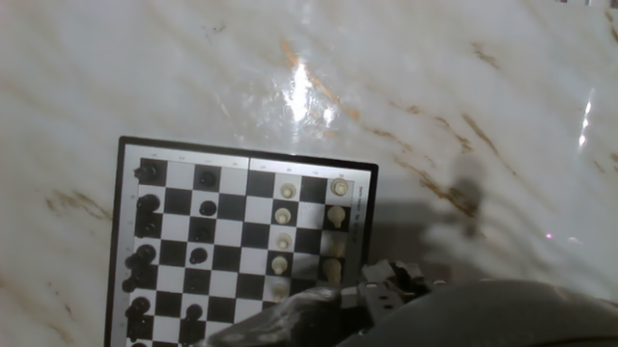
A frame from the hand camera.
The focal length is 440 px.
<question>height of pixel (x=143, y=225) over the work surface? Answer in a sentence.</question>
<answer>It's 1.5 cm up.</answer>
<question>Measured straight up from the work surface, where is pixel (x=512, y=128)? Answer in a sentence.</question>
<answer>Its height is 0.0 cm.</answer>
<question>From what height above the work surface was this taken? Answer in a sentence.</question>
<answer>The camera is at 38.5 cm.</answer>
